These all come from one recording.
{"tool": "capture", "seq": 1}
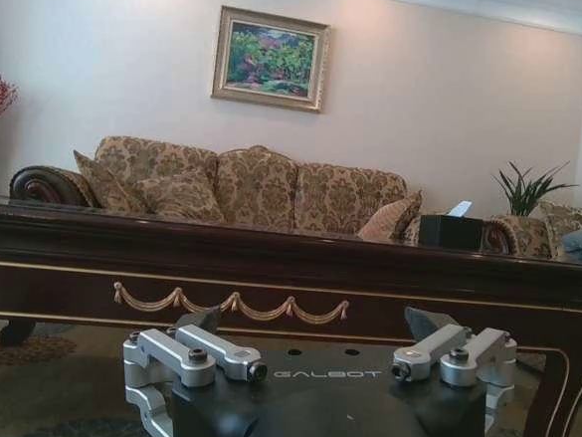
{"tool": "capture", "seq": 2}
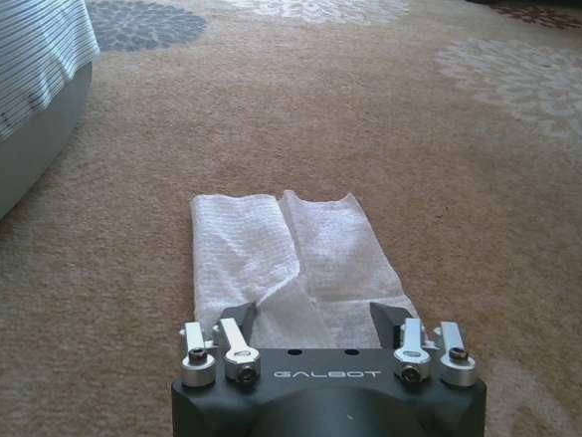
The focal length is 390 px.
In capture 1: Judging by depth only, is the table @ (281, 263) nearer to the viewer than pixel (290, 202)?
Yep
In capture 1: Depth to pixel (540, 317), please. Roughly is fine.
Around 0.8 m.
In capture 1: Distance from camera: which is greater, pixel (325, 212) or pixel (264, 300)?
Pixel (325, 212) is deeper.
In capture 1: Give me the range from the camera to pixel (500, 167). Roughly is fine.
3.1 m or so.
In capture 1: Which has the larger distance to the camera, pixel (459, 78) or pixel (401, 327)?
That would be pixel (459, 78).
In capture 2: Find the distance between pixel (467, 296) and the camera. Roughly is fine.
I'd estimate 0.3 m.
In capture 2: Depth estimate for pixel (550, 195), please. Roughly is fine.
It's roughly 0.4 m from the lens.
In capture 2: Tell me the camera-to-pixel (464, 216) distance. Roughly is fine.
About 0.4 m.
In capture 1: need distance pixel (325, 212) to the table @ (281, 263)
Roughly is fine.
Roughly 1.8 m.
